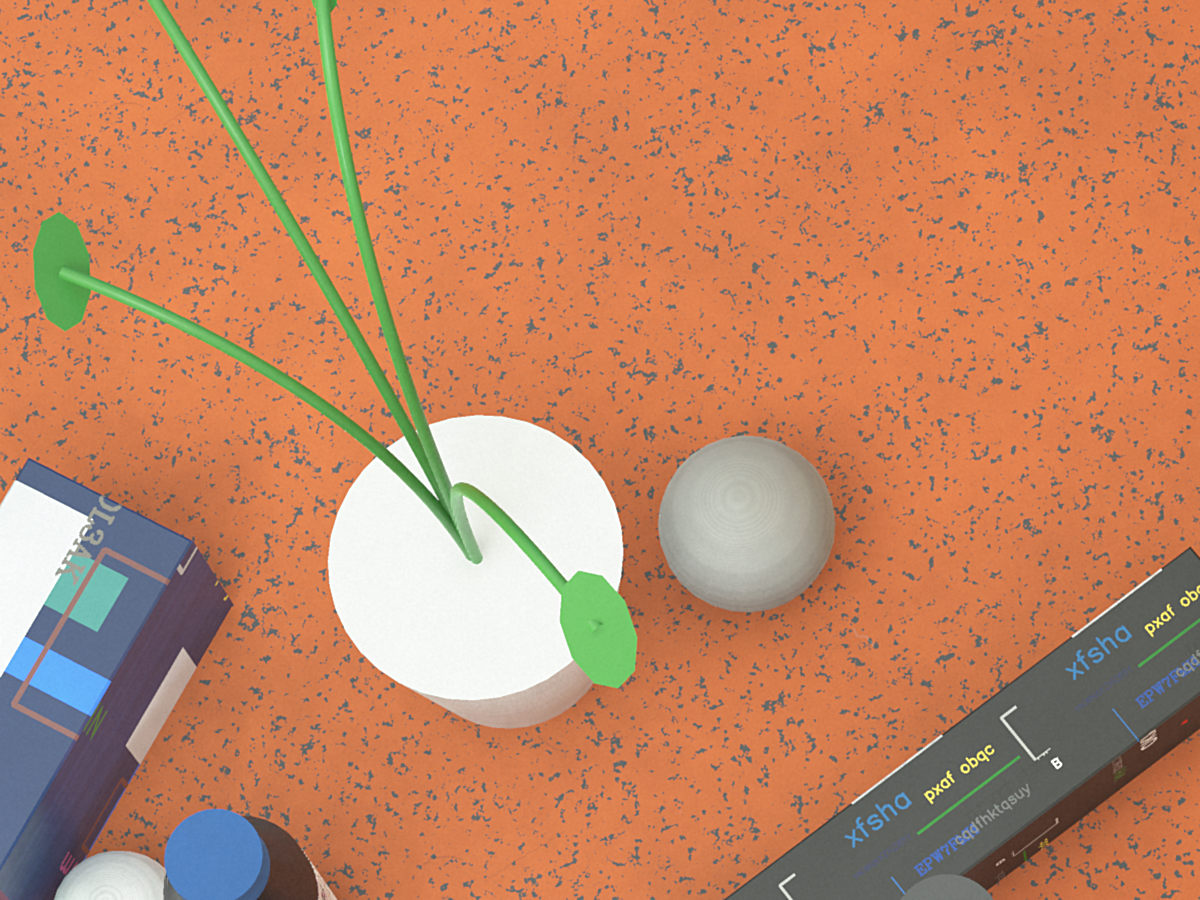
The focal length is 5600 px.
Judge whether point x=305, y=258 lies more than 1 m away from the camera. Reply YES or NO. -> YES.
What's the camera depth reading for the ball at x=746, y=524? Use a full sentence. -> The distance between the camera and the ball at x=746, y=524 comes out to 1.77 m.
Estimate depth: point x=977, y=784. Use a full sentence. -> From the viewpoint of this photo, point x=977, y=784 is 1.75 m away.
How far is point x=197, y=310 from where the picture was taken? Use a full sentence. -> The z-distance from the camera to point x=197, y=310 is 1.88 m.
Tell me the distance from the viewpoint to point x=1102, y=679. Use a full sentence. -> Point x=1102, y=679 sits 1.76 m from the camera.
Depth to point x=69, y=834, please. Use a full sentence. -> Measured from the camera, point x=69, y=834 is 1.79 m away.
